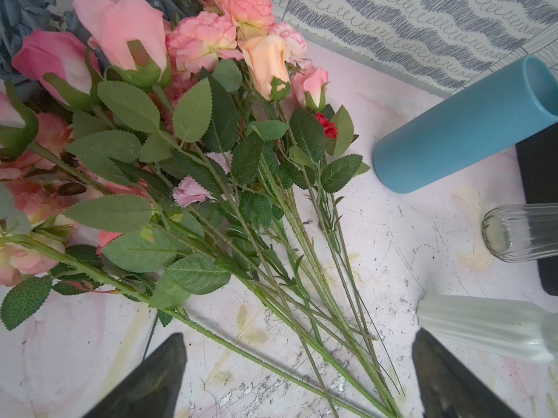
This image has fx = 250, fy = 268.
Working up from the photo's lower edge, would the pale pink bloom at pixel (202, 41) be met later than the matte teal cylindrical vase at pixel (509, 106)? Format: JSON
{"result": "yes"}
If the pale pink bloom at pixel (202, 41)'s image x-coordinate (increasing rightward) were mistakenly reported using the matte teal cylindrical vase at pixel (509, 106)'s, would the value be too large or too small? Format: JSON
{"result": "too large"}
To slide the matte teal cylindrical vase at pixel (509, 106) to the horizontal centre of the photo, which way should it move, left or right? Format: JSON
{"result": "left"}
